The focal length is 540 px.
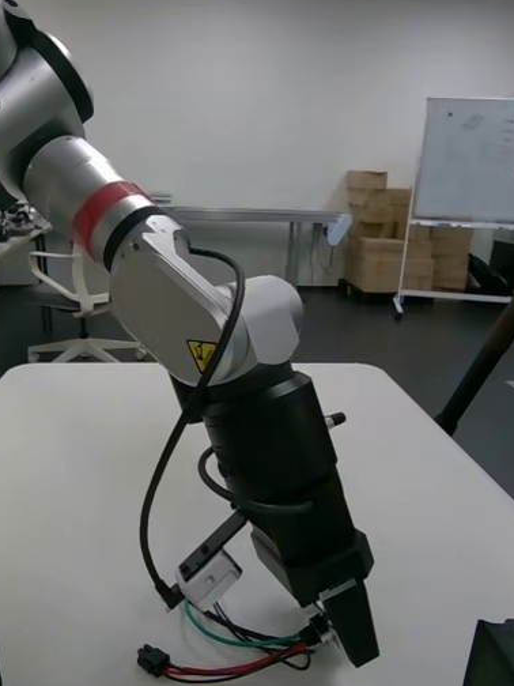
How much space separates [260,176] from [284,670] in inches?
190.58

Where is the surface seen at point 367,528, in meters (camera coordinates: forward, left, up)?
(0.570, -0.120, -0.201)

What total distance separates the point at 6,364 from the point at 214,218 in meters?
2.371

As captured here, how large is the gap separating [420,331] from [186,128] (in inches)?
103.31

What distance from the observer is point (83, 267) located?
2794mm

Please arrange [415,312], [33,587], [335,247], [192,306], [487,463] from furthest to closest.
1. [335,247]
2. [415,312]
3. [487,463]
4. [33,587]
5. [192,306]

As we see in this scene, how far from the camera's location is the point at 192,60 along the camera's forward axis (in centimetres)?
457.9

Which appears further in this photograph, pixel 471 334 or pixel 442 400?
pixel 471 334

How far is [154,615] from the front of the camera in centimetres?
43.5

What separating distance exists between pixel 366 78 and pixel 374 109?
10.49 inches

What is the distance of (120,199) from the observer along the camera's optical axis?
15.23 inches

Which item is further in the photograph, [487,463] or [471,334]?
[471,334]

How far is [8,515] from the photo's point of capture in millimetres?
559

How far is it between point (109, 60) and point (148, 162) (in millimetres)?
842

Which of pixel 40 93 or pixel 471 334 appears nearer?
pixel 40 93

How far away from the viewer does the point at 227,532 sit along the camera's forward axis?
0.379 meters

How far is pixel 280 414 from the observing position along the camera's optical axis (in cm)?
36.3

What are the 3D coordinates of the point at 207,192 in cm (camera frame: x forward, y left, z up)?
(486.5, 44.7, 134.4)

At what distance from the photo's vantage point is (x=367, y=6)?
4699 millimetres

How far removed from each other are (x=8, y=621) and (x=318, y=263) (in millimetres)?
4958

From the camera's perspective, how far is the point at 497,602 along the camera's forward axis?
1.561 ft

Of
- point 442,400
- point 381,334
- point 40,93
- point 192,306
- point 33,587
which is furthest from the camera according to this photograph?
point 381,334

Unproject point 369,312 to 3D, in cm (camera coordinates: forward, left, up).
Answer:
(459.9, -94.9, 25.6)
